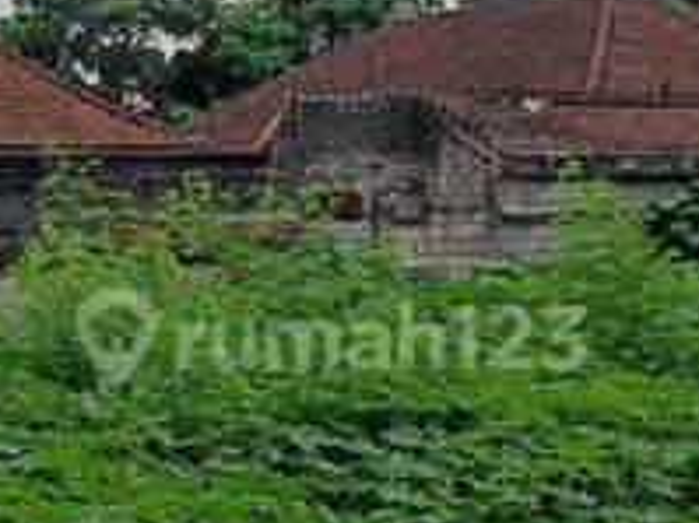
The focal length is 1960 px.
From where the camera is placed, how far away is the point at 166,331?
7262 millimetres

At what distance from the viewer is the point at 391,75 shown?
26.1 metres

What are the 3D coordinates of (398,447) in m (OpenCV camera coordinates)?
(0.16, 0.61, 6.41)

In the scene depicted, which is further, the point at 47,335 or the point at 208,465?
the point at 47,335

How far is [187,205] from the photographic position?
10.3m

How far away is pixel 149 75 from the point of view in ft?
107

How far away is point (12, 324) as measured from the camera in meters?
8.16

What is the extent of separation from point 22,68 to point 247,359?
14.6 meters

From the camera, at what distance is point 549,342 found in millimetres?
8619

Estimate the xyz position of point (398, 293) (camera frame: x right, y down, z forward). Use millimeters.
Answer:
(236, 153, 9434)

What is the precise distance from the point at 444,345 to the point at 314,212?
11.8 ft

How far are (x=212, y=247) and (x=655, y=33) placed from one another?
1506 cm

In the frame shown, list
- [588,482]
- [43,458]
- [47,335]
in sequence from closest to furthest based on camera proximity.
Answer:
[43,458]
[588,482]
[47,335]

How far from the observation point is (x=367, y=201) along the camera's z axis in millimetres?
13669

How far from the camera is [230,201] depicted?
12634mm

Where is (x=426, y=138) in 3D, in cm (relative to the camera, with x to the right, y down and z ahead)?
(55, -87, 1400)

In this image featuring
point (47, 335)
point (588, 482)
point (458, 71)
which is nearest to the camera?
point (588, 482)

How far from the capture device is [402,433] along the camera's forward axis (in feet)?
21.1

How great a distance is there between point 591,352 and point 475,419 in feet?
6.55

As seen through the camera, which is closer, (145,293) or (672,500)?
(672,500)

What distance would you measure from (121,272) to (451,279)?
3265mm

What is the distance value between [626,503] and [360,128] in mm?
8169
